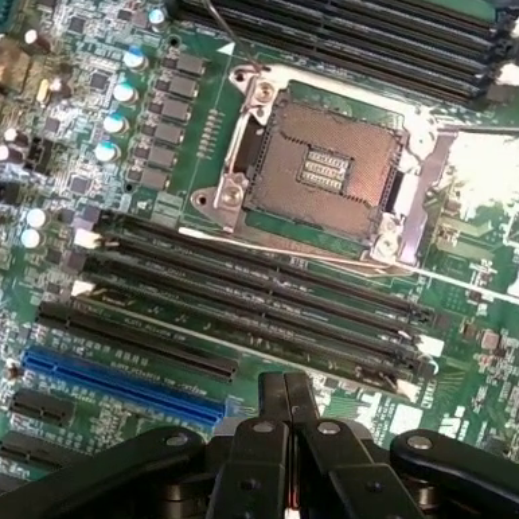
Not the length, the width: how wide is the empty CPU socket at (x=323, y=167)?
Just about 57 millimetres.

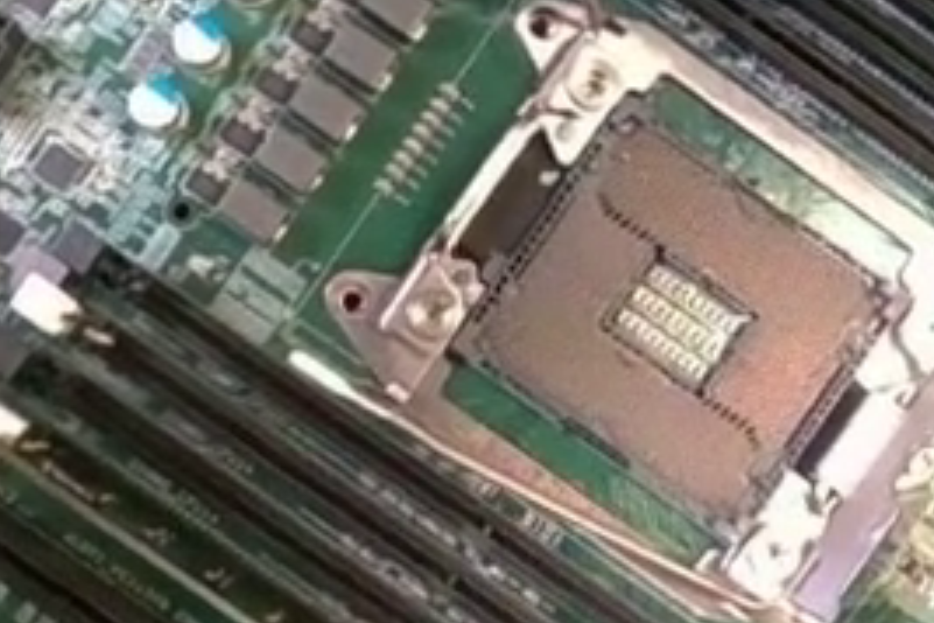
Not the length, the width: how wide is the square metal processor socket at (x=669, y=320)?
Just about 58 millimetres.

